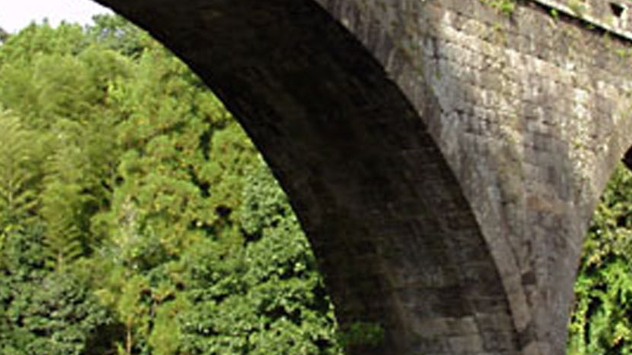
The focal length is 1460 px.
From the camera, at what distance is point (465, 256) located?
1672cm

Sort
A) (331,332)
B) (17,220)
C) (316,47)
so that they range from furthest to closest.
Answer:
(17,220), (331,332), (316,47)

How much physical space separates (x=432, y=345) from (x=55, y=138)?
25.7 meters

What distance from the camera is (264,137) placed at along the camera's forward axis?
56.2 feet

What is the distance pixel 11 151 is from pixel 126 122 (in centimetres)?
344

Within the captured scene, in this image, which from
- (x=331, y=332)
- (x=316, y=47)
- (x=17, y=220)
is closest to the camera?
(x=316, y=47)

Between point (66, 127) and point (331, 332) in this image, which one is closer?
point (331, 332)

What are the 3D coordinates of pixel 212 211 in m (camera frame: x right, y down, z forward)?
(-2.56, 0.83, 36.33)

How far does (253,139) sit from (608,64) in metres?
4.84

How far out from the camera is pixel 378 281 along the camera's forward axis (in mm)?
17521

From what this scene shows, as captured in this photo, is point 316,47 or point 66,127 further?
point 66,127

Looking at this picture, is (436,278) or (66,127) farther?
(66,127)

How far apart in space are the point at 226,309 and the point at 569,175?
16943 millimetres

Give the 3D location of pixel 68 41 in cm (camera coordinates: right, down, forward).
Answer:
(-984, -543, 5809)

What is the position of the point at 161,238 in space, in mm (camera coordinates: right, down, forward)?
(-3856, 1517, 36559)

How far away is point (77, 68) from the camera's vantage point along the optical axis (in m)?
44.4

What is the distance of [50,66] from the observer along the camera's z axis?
45.5 metres

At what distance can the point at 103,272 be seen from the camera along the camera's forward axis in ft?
122

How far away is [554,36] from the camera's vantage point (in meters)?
17.9

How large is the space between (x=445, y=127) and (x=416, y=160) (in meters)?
0.52

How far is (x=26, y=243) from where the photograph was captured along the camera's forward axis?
122 ft

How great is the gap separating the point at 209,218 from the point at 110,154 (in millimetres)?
5091

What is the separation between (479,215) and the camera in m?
16.4
